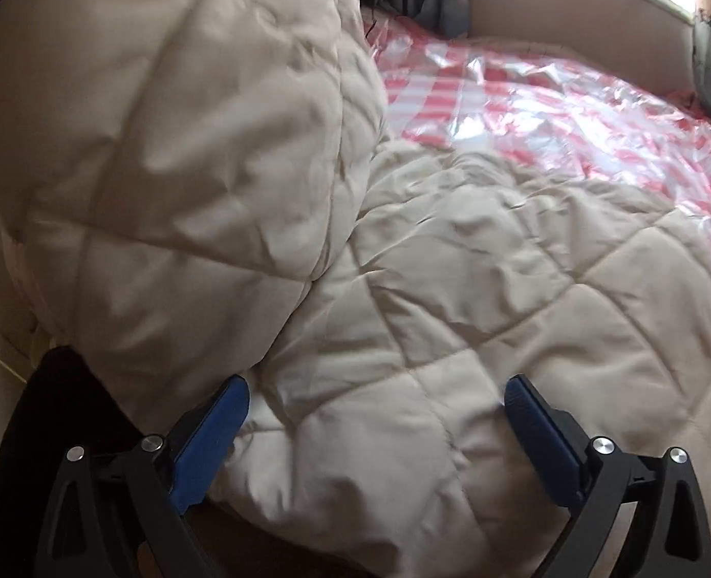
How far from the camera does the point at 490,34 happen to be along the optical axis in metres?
0.723

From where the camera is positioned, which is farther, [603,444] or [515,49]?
[515,49]

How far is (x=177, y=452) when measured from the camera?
0.064 m

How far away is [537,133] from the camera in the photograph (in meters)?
0.365

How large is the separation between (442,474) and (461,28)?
1172 millimetres

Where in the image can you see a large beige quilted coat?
(452, 283)

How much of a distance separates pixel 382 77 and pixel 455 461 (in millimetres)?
739

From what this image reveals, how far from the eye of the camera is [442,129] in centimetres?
36.5

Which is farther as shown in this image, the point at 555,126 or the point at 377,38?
the point at 377,38

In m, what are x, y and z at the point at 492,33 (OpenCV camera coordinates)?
(0.447, -0.866, 0.719)

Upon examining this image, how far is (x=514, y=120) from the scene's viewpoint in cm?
40.2

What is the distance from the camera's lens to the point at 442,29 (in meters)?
0.759

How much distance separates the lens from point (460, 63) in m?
0.596

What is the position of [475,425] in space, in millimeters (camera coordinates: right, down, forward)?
(43, 50, 101)

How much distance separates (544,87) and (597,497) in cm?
78.9

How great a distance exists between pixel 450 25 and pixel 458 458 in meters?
1.161

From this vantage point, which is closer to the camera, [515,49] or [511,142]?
[511,142]

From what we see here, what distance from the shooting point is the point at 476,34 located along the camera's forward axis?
0.741 m
